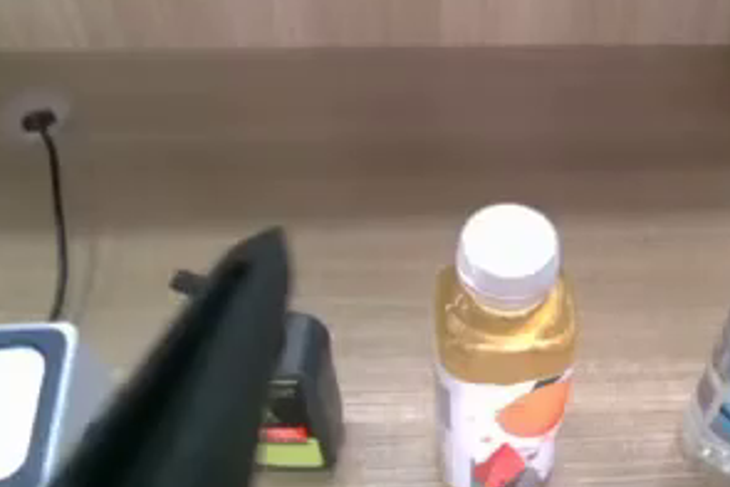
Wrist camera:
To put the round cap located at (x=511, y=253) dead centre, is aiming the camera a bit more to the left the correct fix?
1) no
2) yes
1) no
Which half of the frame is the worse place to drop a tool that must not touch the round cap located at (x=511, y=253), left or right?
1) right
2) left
1) right
